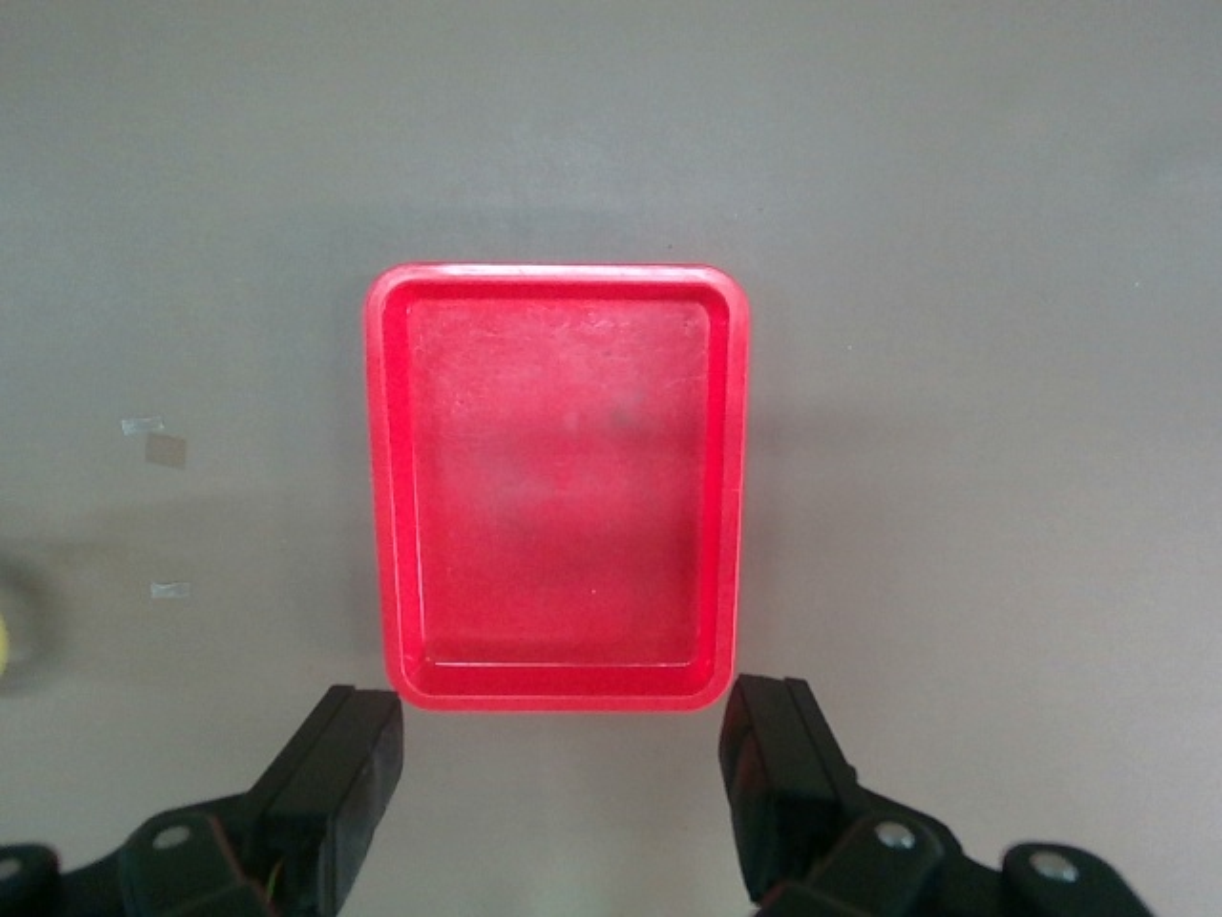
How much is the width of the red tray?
261 millimetres
